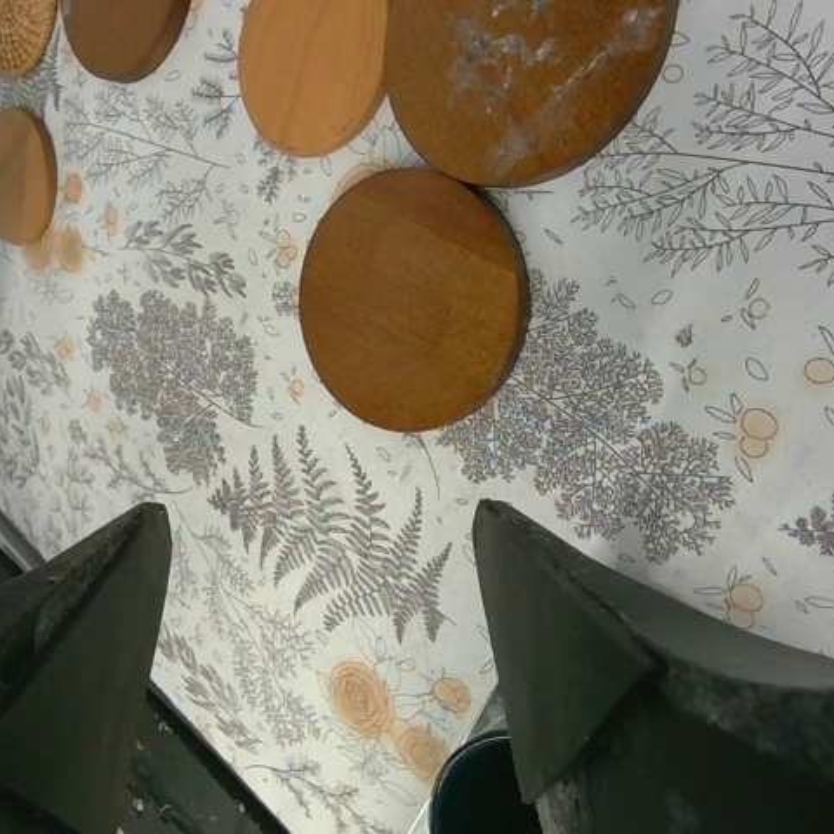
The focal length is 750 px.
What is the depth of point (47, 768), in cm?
8.5
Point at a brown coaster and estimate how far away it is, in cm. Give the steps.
Location: (416, 296)
Opposite edges: (414, 169), (414, 431)
Size in pixels = 431 - 169 = 262 px
Actual size ≈ 10.7 cm
Distance from the camera = focal length × actual size / size in pixels = 750 × 10.7 / 262 = 30.6 cm
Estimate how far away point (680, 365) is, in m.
0.258
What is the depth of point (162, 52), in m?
0.397
